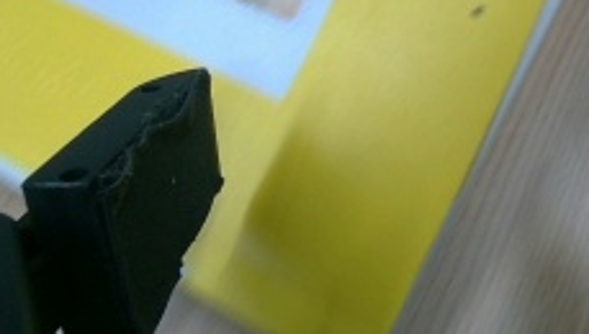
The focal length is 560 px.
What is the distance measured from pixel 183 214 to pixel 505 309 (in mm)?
68

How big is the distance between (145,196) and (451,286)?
68 mm

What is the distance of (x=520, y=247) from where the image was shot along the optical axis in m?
0.116

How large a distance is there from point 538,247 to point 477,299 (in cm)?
1.8

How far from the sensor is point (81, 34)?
13.5 cm

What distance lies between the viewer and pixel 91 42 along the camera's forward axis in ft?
0.441

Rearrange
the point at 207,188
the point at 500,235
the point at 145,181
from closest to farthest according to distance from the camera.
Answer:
the point at 145,181
the point at 207,188
the point at 500,235

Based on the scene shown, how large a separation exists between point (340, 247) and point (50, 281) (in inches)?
1.77

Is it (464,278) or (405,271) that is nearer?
(405,271)

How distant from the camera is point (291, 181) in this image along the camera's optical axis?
103mm

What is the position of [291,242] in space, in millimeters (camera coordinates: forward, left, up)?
(102, 0, -13)

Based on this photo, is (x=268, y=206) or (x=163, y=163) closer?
(x=163, y=163)

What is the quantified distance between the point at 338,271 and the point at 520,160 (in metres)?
0.054

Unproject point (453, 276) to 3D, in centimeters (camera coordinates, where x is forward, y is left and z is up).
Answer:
(11.7, -3.4, -2.3)

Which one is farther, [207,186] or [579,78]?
[579,78]

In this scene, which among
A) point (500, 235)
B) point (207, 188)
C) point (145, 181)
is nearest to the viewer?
point (145, 181)

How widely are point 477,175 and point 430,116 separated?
3.6cm

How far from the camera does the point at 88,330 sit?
77 mm

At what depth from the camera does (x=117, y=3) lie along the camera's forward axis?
0.441 ft

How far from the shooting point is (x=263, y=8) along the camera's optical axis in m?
0.119

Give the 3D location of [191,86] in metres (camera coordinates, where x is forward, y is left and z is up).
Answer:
(0.092, 0.016, 0.013)

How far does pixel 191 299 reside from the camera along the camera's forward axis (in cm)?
12.6

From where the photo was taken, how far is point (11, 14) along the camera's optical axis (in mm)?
142
